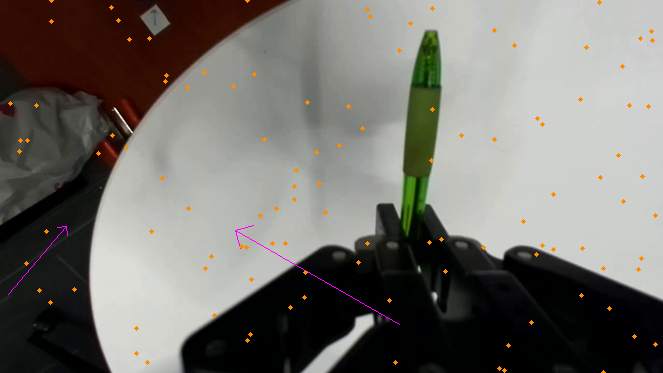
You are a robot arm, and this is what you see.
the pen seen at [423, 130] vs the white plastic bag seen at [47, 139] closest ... The pen
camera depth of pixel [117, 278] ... 310 millimetres
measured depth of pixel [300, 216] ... 290 millimetres
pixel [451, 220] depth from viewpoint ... 291 millimetres
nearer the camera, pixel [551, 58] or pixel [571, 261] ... Pixel [551, 58]
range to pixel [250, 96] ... 255 millimetres
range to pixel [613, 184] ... 277 millimetres
